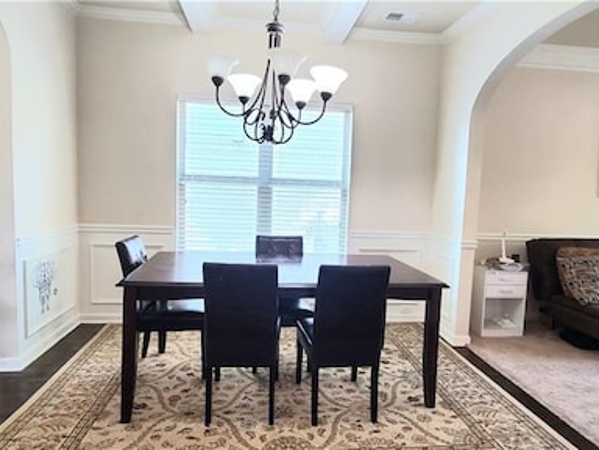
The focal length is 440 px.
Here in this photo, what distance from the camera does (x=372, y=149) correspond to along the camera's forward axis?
4138 mm

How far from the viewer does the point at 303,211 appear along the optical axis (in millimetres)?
4164

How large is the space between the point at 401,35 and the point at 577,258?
2.53 metres

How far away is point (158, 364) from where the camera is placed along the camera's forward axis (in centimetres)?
305

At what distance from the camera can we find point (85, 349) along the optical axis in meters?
3.33

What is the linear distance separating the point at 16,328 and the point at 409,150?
346 cm

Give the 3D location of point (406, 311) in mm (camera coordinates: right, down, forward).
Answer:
(1037, 840, 4269)

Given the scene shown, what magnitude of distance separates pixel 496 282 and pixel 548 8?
2.15 meters

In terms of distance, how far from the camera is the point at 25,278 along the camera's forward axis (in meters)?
3.01

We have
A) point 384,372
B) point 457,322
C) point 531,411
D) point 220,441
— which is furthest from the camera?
point 457,322

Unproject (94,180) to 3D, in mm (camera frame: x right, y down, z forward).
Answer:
(-1808, -391, 3898)

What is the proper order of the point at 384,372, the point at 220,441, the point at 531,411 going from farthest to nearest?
the point at 384,372 > the point at 531,411 > the point at 220,441

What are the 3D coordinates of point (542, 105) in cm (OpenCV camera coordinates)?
(231, -113, 419)

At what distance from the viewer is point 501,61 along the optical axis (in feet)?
10.3

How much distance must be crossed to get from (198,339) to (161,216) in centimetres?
117

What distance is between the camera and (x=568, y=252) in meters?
3.94

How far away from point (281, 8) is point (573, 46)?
8.80 feet

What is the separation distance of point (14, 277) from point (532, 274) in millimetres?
4271

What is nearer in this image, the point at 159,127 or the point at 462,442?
the point at 462,442

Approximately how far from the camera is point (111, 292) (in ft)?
13.1

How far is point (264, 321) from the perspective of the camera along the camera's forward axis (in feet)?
7.40

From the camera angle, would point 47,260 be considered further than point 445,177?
No

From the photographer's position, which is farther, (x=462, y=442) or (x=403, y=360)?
(x=403, y=360)
